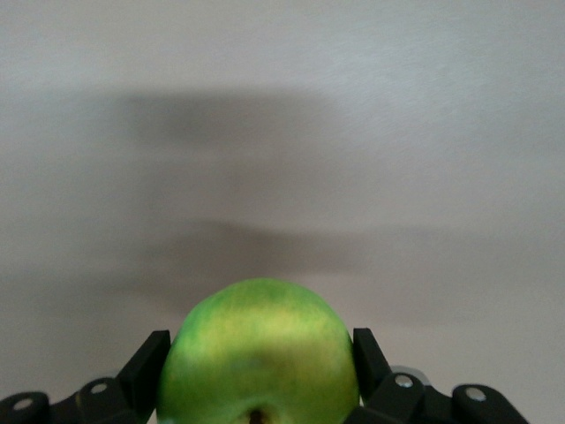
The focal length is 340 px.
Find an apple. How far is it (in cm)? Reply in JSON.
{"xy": [261, 352], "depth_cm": 11.8}
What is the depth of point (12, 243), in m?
0.250
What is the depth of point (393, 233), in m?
0.236
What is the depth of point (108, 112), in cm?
21.8
